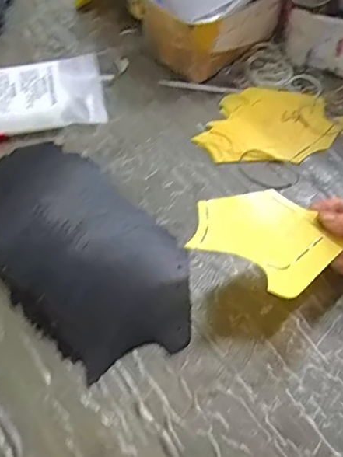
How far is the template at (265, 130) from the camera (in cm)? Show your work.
Endpoints: (193, 137), (335, 139)
True span ≈ 17.2 cm
Span in the image = √((335 - 193)² + (139 - 137)²) = 142 px
Focal length ≈ 500 px
Distance = focal length × true span / span in the image = 500 × 17.2 / 142 = 60.6 cm
